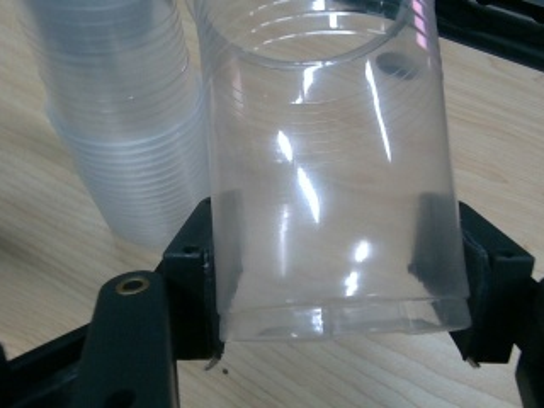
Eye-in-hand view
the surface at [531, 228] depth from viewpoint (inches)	10
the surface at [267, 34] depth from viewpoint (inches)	3
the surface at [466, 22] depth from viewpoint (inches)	65
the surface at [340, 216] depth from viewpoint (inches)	3
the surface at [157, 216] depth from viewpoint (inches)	8
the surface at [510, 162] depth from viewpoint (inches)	12
